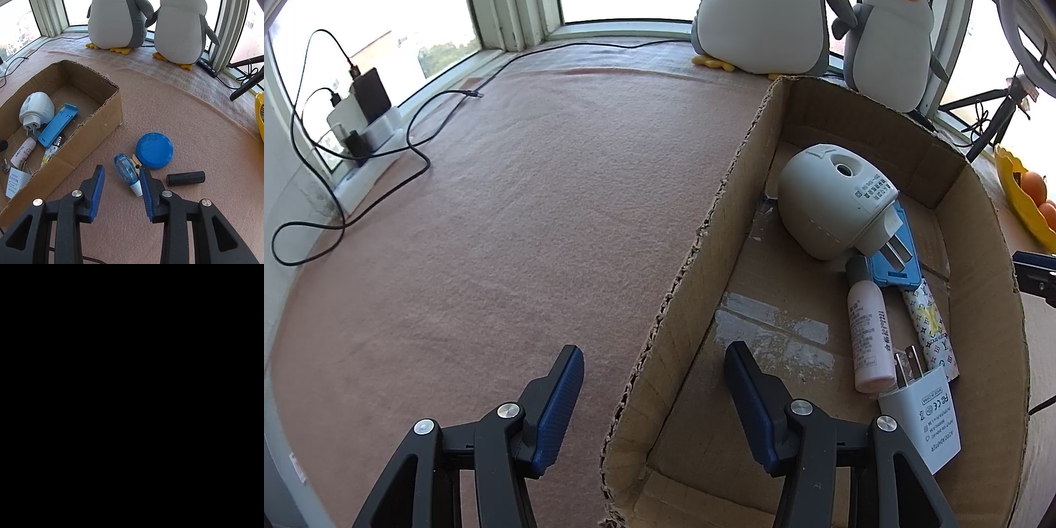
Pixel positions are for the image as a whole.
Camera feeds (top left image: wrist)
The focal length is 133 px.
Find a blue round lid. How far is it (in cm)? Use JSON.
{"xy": [154, 149], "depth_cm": 16.5}
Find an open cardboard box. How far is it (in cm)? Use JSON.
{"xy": [86, 148], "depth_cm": 15.8}
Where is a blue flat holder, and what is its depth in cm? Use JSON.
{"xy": [57, 125], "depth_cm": 18.5}
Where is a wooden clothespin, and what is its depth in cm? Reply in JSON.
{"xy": [135, 160], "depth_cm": 16.2}
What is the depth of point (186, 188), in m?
0.150
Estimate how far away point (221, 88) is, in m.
0.235
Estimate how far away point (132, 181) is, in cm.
14.3
